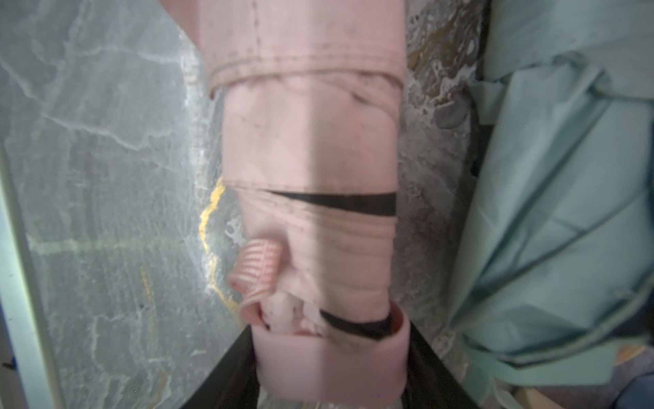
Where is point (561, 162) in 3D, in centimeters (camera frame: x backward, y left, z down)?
(-6.1, -6.3, -0.9)

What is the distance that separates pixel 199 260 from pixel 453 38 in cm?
12.9

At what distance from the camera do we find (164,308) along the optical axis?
9.1 centimetres

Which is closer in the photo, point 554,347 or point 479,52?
point 554,347

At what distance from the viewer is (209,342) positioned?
9.7cm

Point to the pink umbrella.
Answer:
[312,159]

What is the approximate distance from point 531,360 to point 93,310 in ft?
0.493

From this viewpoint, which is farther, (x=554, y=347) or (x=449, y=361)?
(x=449, y=361)

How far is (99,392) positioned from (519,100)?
180mm

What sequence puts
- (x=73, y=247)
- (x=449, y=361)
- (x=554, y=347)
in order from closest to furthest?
(x=554, y=347) < (x=73, y=247) < (x=449, y=361)

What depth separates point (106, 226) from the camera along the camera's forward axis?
0.273ft

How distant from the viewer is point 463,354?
4.71 inches

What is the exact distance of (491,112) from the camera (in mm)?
78

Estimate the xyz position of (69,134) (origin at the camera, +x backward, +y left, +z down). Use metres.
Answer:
(-0.077, 0.086, -0.021)

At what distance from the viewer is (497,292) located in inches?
2.69

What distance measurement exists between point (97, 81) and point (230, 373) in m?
0.096

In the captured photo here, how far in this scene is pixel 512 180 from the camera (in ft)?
0.215

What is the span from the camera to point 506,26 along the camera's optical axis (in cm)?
7.1
